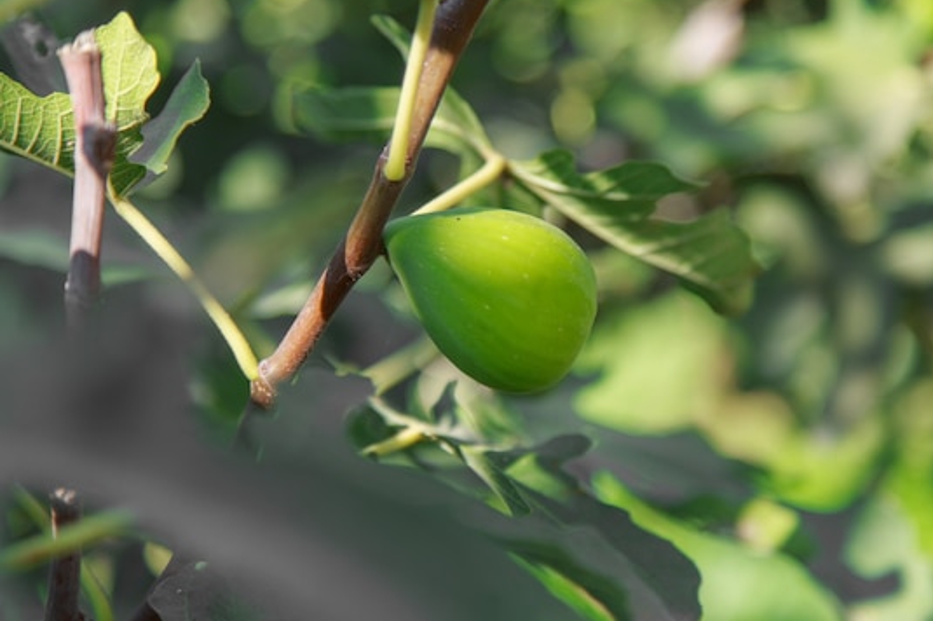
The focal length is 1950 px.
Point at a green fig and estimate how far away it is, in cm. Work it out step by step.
Location: (496, 292)
Opposite edges: (393, 220), (579, 349)
Apparent span = sqrt((579 - 393)^2 + (349 - 220)^2) = 226 px
Real span: about 4.5 cm
Depth = focal length * real span / apparent span = 1950 * 4.5 / 226 = 38.8 cm
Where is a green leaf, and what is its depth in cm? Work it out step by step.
Location: (644, 232)
Opposite edges: (513, 163), (750, 278)
Apparent span = sqrt((750 - 513)^2 + (278 - 163)^2) = 263 px
Real span: about 6.5 cm
Depth = focal length * real span / apparent span = 1950 * 6.5 / 263 = 48.2 cm
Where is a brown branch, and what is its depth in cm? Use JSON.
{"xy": [374, 203], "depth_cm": 38.2}
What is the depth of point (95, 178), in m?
0.357
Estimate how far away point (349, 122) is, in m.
0.520
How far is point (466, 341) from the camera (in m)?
0.382
